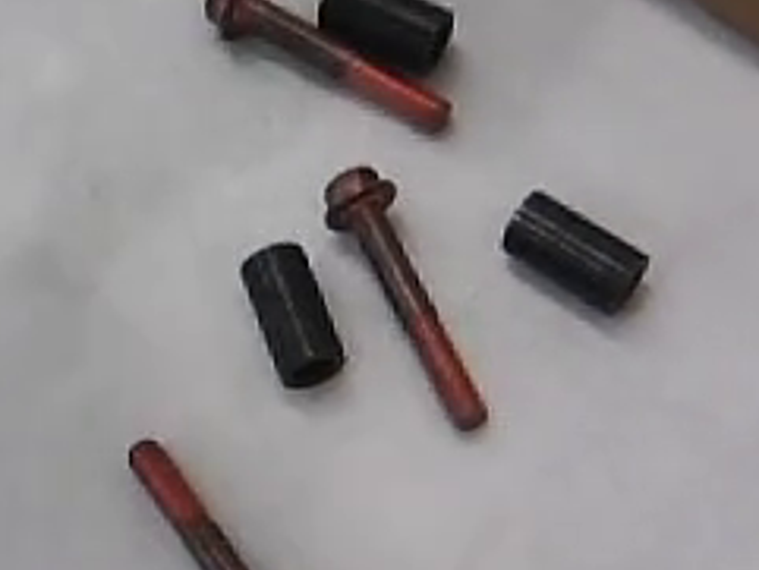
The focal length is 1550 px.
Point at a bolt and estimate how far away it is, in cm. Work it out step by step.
Location: (363, 193)
Endpoints: (347, 170), (451, 420)
Apparent span = √((451 - 347)² + (420 - 170)²) = 271 px
True span ≈ 7.0 cm
Distance from the camera = focal length × true span / apparent span = 1550 × 7.0 / 271 = 40.0 cm
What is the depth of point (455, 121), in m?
0.42
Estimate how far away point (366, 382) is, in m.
0.40
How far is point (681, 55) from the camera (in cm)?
41.8
